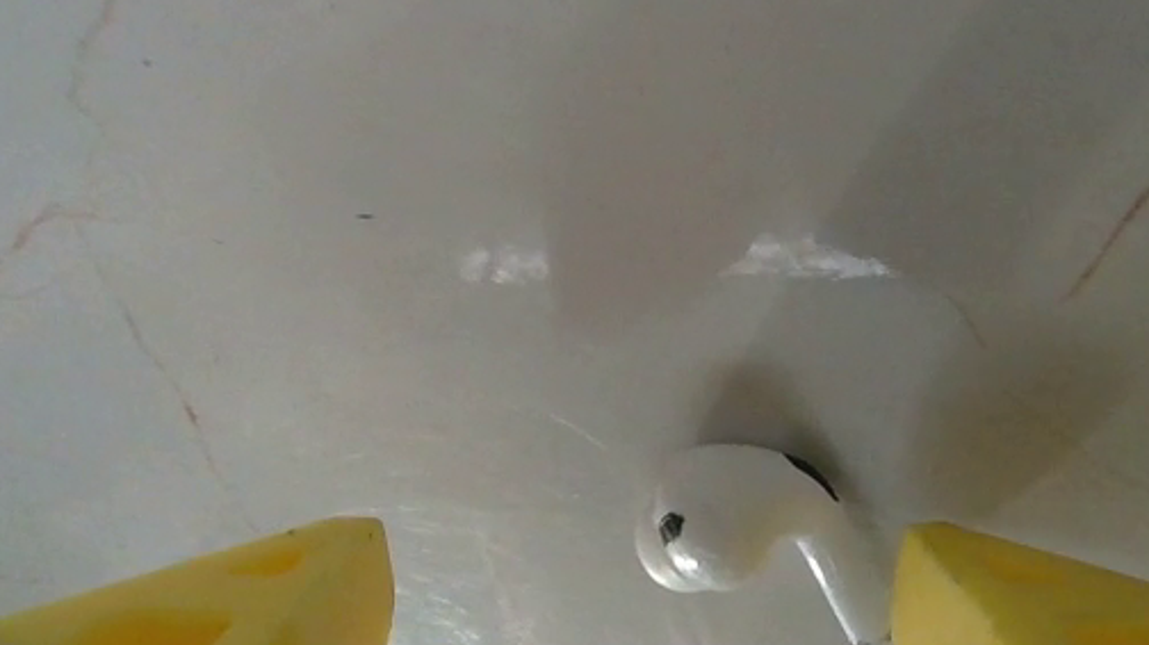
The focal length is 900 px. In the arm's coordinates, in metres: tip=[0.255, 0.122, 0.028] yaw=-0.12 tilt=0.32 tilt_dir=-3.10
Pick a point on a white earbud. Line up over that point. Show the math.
White earbud: at (728, 502)
Where the gripper would land: (660, 517)
Offset right in the picture: about 0.008 m
Offset up in the picture: about 0.004 m
Picture right, in the arm's axes = (cos(yaw), sin(yaw)) = (cos(-0.12), sin(-0.12)) = (0.993, -0.120)
Picture up, in the arm's axes = (-sin(yaw), cos(yaw)) = (0.120, 0.993)
Move = offset right * picture right + offset up * picture up = 0.008 * (0.993, -0.120) + 0.004 * (0.120, 0.993) = (0.008, 0.003) m
New position = tip + move = (0.255, 0.122) + (0.008, 0.003) = (0.263, 0.125) m
Distance to move = sqrt(0.008^2 + 0.003^2) = 0.009 m
Already lined up (within 0.02 m)? 0.009 < 0.02, so yes
